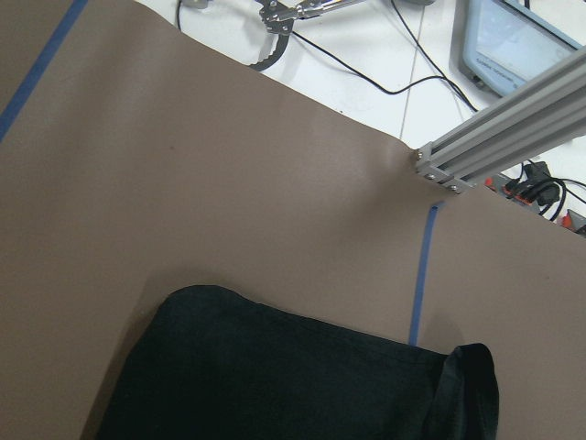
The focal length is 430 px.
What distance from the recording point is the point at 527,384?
1.517ft

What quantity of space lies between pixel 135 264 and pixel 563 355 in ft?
1.59

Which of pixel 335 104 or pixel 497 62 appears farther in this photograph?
pixel 497 62

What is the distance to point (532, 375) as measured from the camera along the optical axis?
0.47m

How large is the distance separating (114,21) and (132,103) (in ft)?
0.27

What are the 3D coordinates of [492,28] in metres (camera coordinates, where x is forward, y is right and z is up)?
(0.754, 0.353, 0.344)

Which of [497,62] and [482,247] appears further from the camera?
[497,62]

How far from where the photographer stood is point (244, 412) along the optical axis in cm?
32.7

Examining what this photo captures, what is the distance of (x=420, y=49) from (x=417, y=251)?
0.42m

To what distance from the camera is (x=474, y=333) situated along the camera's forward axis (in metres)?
0.45

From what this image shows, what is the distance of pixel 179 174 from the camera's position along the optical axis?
370 millimetres

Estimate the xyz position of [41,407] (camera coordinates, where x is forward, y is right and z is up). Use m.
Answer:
(0.287, -0.170, -0.125)

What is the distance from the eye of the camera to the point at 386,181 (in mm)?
459

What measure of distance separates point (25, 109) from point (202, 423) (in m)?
0.28

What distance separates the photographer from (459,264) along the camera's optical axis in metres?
0.47

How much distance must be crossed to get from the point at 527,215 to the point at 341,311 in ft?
0.99

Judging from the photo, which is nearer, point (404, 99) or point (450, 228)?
point (450, 228)

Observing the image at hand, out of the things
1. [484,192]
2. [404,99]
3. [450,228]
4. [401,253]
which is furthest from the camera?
[404,99]

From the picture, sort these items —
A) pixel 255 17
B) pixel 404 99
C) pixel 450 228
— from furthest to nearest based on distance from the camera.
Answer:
pixel 404 99, pixel 255 17, pixel 450 228

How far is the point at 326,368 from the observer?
0.36m

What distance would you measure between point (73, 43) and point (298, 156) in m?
0.22

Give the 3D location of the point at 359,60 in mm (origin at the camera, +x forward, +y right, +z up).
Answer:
(646, 100, 246)

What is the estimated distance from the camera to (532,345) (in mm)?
481
